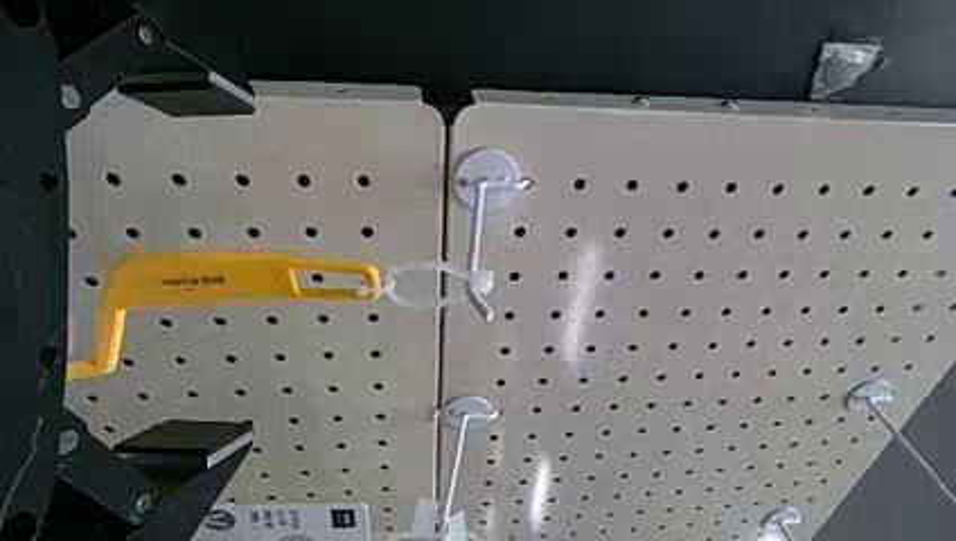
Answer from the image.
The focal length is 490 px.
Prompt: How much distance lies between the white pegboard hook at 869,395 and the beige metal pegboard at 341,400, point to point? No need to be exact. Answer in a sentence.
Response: The distance is about 0.40 m.

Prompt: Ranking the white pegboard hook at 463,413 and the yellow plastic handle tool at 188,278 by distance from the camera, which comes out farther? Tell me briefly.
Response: Probably the white pegboard hook.

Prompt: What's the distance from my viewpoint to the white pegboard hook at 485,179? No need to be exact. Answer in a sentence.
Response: It's 0.25 m away.

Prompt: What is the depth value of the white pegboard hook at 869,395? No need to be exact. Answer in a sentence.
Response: That's 0.38 m.

